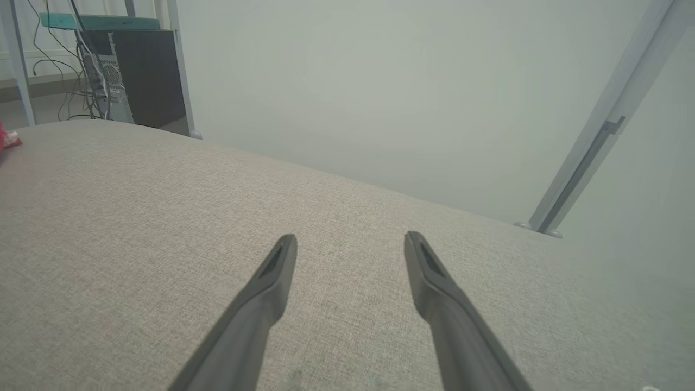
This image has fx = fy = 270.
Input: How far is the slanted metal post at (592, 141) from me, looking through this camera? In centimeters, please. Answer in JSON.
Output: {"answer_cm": 51.2}
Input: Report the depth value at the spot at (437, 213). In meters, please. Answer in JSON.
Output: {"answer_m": 0.341}
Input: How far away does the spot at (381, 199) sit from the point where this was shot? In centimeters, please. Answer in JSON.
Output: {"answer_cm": 34.9}
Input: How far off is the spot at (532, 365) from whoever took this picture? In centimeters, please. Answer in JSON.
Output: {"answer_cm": 17.7}
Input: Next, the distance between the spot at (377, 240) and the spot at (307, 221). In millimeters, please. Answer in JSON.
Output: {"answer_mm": 74}
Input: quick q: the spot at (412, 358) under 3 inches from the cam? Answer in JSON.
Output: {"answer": false}
